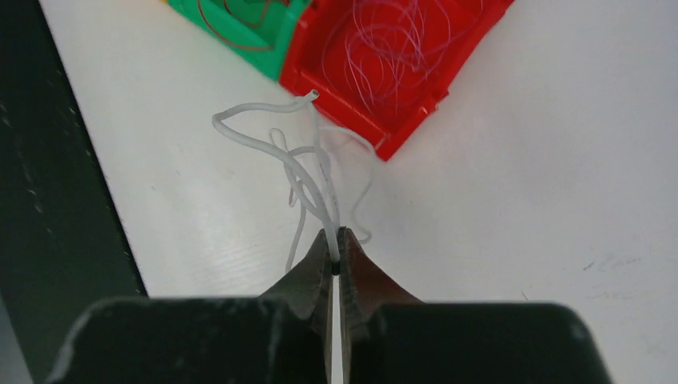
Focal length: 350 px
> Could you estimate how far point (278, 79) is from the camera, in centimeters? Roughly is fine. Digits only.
30
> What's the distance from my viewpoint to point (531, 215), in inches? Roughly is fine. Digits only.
13
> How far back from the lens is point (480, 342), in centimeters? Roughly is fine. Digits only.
3
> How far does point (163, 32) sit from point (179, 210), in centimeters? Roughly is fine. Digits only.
17
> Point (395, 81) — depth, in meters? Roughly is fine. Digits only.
0.32
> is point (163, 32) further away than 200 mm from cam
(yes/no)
yes
